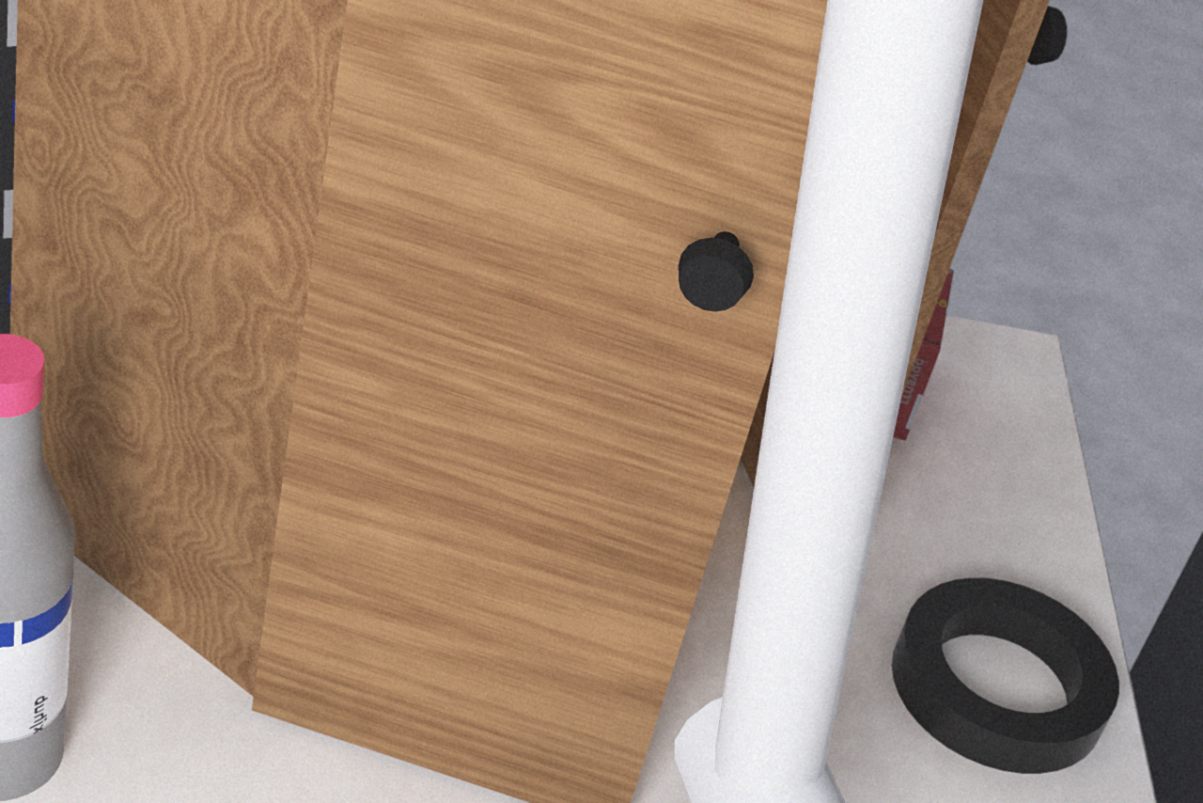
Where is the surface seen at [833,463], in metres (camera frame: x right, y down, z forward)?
(0.070, 0.019, 0.638)

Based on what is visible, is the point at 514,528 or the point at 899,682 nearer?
the point at 514,528

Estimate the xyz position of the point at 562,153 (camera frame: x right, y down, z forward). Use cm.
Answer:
(-1.4, -9.1, 77.5)

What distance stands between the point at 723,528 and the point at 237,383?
35.0 cm

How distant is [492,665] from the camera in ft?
3.09

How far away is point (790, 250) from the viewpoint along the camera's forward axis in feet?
2.01

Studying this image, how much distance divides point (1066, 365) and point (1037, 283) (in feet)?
0.52

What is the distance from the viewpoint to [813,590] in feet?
2.22

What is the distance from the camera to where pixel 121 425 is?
0.98m

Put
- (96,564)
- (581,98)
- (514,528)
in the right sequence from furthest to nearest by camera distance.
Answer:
1. (96,564)
2. (514,528)
3. (581,98)

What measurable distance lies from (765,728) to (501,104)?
24.3 centimetres

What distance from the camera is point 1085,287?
2.61 meters

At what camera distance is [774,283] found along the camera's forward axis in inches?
30.92

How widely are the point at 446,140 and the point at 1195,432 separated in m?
1.80

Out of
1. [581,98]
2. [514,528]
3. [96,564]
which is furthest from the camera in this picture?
[96,564]

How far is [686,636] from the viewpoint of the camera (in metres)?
1.10

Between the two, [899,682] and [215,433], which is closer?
[215,433]

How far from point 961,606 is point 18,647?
49.8cm

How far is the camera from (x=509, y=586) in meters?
0.91

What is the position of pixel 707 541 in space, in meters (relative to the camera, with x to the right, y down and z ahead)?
(0.043, 0.057, 0.868)

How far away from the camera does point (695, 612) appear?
3.653 ft

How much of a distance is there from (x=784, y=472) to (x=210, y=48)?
32.0cm
